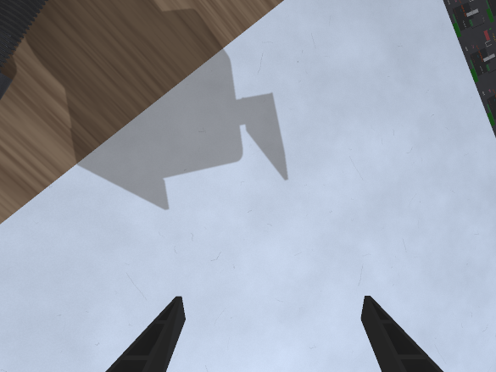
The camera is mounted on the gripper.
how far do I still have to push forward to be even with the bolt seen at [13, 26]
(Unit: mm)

78 millimetres

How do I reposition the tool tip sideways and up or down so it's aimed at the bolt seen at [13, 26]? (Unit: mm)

left by 156 millimetres; up by 143 millimetres

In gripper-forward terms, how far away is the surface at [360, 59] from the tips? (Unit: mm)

155 millimetres

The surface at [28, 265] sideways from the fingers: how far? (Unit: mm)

left by 163 millimetres

